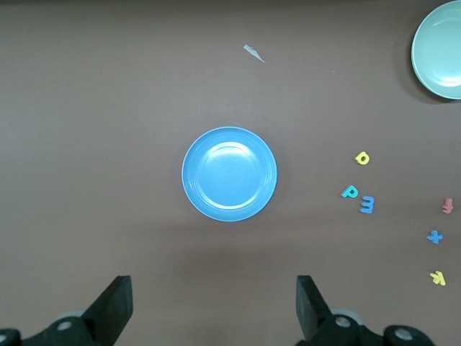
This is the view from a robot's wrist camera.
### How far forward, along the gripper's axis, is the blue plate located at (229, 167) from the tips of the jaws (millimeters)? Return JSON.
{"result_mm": 436}

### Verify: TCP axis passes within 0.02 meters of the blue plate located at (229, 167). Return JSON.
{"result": false}

